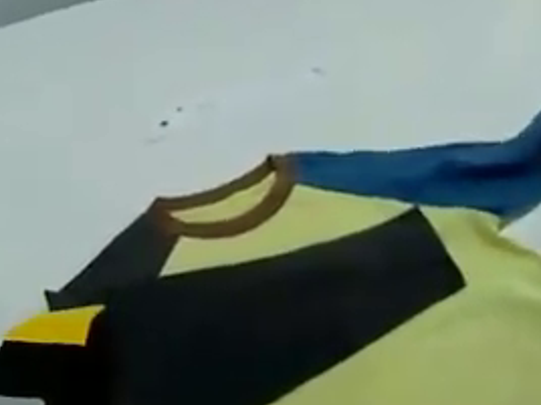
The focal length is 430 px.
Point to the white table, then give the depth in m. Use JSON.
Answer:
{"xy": [142, 71], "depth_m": 0.582}

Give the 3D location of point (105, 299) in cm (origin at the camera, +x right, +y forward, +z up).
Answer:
(-12.7, 30.8, -7.8)

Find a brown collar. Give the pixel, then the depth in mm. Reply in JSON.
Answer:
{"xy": [227, 206], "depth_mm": 381}

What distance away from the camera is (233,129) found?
1.536 feet

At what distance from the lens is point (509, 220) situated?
351 mm

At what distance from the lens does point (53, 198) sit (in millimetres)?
394

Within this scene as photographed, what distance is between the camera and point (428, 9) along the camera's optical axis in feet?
2.495

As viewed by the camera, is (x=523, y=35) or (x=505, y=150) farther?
(x=523, y=35)

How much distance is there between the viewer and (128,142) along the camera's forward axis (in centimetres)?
45.9

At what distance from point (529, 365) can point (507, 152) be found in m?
0.244

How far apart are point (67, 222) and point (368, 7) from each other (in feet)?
2.252

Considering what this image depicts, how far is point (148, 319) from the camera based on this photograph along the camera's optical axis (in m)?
0.295

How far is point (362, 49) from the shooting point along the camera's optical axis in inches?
24.24

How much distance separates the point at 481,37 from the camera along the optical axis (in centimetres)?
65.9

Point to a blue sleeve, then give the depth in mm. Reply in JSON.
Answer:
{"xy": [485, 172], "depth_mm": 384}

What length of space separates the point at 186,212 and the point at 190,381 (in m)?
0.159

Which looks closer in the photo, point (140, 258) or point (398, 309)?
point (398, 309)

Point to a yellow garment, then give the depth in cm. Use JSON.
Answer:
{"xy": [364, 343], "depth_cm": 28.1}

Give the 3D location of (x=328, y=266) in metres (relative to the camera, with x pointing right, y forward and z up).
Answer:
(0.043, 0.327, -0.050)

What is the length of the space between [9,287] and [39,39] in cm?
58.5

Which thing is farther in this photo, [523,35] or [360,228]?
[523,35]
